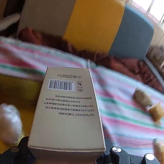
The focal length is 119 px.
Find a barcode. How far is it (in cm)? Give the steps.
Position in the image: (61, 85)
Endpoints: (48, 83), (74, 86)
Size in the image = √((74 − 48)² + (86 − 83)²) = 26 px
Physical size ≈ 2.5 cm
Distance from the camera = focal length × physical size ÷ size in the image = 119 × 2.5 ÷ 26 = 11.4 cm
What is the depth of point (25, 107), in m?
0.21
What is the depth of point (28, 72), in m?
0.27
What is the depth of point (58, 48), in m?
0.46
